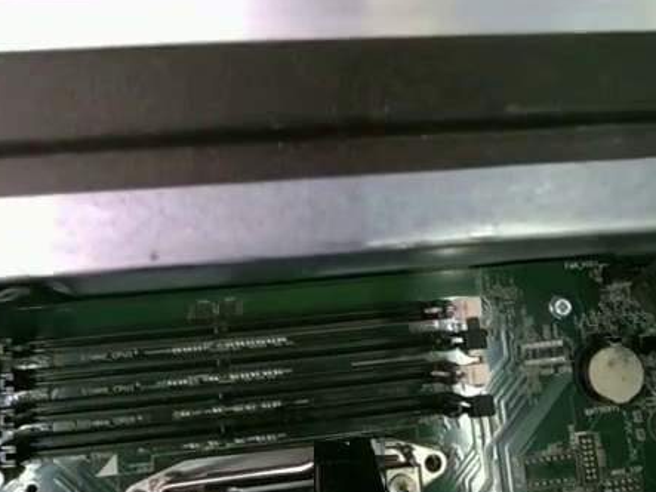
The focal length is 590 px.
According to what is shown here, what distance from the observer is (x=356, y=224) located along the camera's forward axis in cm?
4.9

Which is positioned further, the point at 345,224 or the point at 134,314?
the point at 134,314

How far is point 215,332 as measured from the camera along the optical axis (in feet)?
0.623

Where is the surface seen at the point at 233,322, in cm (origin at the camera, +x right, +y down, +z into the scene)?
(-3.1, 2.5, 19.1)

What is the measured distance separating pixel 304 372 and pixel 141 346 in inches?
2.08

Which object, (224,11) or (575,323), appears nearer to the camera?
(575,323)

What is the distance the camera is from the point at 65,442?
0.179 metres

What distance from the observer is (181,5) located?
0.747ft

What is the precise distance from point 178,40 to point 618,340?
19.7 cm

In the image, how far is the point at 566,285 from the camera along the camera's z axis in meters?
0.210

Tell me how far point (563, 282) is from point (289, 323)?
98mm

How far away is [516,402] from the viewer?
0.202m

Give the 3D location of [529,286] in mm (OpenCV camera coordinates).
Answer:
(71, 14, 208)

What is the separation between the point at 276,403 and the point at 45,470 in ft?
0.242

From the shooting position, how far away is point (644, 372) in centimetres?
21.0

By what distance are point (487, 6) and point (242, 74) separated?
228mm

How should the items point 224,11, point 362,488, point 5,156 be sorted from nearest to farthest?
point 5,156, point 362,488, point 224,11

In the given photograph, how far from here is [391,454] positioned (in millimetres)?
191

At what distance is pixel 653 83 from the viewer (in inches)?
2.10

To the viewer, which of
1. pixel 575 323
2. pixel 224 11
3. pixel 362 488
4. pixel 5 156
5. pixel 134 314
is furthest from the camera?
pixel 224 11

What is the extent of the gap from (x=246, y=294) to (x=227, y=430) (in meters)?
0.044

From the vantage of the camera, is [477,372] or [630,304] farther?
[630,304]

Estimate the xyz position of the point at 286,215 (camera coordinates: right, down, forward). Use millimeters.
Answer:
(-3, -3, 48)
